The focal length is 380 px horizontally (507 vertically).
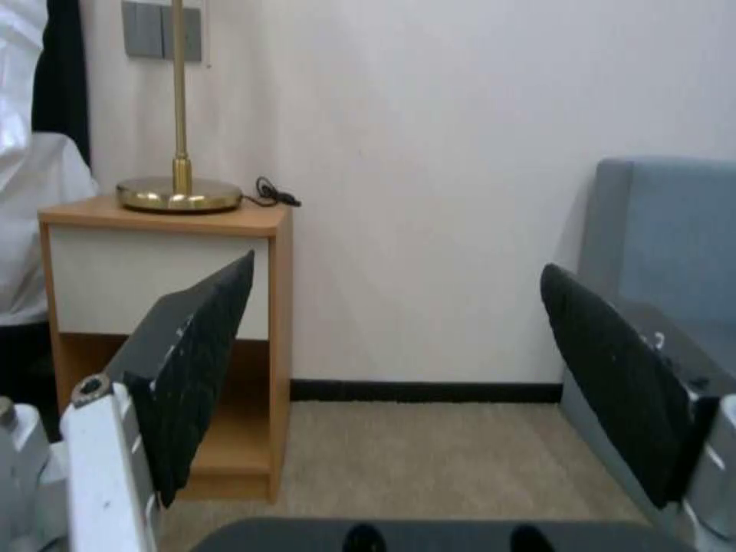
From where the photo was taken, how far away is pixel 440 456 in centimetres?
92.1

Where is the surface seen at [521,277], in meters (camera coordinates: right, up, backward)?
(0.440, -0.008, -1.078)

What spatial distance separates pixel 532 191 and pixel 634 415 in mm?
1039

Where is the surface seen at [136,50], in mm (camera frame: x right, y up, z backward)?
(-550, 393, -865)

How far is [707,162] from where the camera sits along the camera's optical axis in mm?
909

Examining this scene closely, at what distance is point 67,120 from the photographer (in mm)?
851

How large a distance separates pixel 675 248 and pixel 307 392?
0.987m

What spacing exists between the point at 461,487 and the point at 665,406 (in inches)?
33.56

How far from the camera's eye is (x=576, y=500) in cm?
84.7

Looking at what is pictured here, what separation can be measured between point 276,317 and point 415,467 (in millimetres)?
446

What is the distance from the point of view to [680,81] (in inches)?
39.52

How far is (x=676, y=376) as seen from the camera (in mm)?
80

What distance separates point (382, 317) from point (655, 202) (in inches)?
28.13

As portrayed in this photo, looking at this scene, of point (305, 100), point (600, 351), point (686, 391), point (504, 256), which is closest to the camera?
point (686, 391)

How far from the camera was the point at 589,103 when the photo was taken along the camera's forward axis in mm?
1000

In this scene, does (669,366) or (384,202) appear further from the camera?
(384,202)

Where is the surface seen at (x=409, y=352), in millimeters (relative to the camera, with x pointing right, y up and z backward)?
(114, -171, -1083)

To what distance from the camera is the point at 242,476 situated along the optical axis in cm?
74.9

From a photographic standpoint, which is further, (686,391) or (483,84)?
(483,84)

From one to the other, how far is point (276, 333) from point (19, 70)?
23.34 inches

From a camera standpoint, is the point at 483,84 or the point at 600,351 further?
the point at 483,84

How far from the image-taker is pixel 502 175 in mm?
1020

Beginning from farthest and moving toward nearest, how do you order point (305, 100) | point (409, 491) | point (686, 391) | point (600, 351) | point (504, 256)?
point (504, 256) > point (305, 100) > point (409, 491) > point (600, 351) > point (686, 391)
